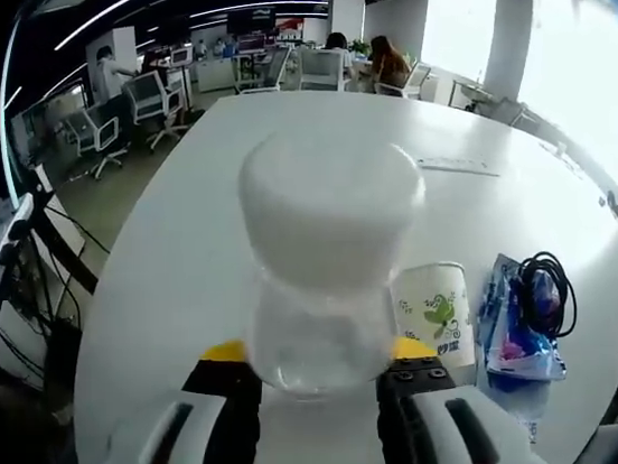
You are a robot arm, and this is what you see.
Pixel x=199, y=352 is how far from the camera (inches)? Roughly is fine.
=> Approx. 7in.
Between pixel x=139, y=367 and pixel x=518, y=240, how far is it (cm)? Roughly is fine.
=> Approx. 50cm.
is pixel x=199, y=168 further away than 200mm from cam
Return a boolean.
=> True
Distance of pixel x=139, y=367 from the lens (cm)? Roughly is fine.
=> Approx. 15cm.
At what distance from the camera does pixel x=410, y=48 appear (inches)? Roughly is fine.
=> Approx. 124in.
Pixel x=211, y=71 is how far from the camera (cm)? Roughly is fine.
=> Approx. 375cm.
